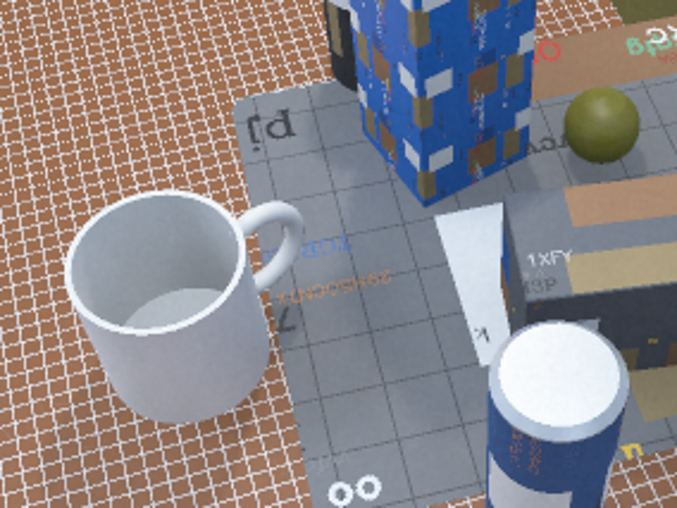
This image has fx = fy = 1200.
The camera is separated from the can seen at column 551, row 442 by 0.432 metres.
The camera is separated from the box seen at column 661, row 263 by 0.541 metres.
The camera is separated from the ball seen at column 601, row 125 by 0.645 metres.
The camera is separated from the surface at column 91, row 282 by 0.591 metres.
